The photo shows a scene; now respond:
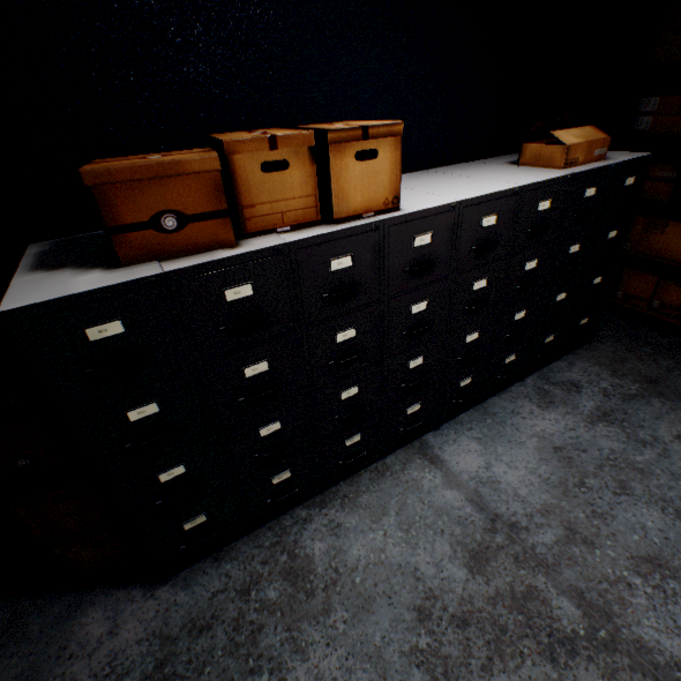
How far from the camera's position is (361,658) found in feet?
4.52

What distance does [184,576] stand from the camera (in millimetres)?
1647

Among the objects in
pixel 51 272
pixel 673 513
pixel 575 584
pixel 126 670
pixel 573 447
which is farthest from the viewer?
pixel 573 447

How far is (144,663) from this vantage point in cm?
140

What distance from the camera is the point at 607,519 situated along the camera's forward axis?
1745mm

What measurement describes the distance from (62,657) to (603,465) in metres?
2.56

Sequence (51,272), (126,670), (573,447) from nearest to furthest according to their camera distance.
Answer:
(51,272) < (126,670) < (573,447)

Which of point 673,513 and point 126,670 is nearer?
point 126,670

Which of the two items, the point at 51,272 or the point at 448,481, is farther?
the point at 448,481

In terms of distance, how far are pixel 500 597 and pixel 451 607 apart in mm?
202

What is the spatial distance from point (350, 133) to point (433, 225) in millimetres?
512

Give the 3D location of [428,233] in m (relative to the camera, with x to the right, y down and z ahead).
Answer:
(0.36, -0.45, 1.52)

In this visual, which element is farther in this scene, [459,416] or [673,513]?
[459,416]

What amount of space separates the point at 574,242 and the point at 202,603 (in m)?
2.61

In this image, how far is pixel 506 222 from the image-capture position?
1748 mm

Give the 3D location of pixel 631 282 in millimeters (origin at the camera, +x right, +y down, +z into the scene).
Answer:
(2398, -492, 3058)

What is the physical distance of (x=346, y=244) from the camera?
1340mm

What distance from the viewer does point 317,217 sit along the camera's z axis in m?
1.34

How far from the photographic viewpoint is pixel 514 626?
143 centimetres

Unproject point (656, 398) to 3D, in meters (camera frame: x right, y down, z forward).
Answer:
(1.99, 0.36, 2.36)

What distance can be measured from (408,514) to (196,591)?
39.0 inches

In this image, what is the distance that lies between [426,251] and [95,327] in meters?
1.23

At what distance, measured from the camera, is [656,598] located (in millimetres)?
1480
